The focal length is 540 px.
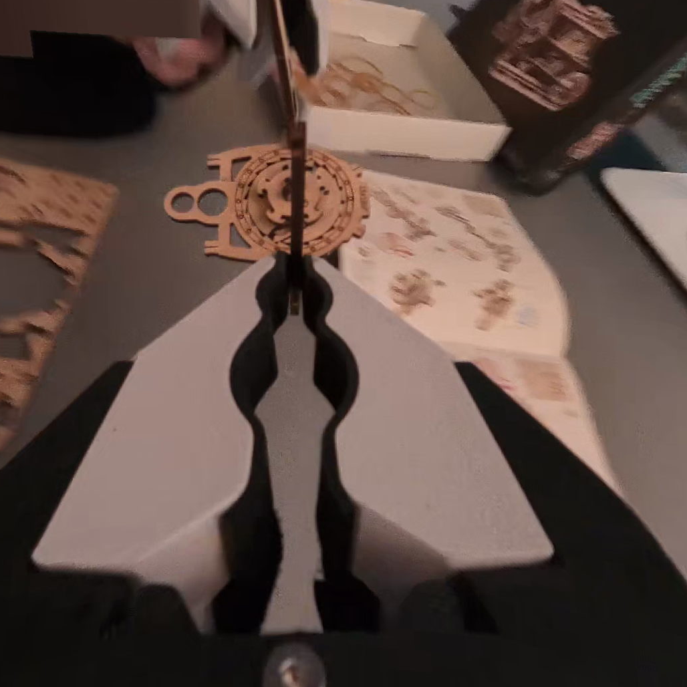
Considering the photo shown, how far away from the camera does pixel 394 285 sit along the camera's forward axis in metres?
0.306

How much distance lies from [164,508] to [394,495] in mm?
30

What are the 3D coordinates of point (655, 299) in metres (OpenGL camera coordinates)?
(0.222, 0.033, -0.402)

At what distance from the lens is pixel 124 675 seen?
0.052m

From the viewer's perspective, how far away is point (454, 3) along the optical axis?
0.635 meters

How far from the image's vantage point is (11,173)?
11.05 inches

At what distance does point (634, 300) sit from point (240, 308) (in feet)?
1.193

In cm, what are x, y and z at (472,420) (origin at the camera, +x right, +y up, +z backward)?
(2.0, -1.1, -8.6)

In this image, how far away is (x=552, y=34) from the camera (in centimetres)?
41.1

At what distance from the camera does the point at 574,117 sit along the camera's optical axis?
0.386 metres

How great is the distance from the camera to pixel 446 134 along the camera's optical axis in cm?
40.4

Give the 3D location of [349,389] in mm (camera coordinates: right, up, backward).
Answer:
(1, -7, -92)

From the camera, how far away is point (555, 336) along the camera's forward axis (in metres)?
0.333

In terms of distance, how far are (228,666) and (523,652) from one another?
0.028m

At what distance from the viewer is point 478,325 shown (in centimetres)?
31.7
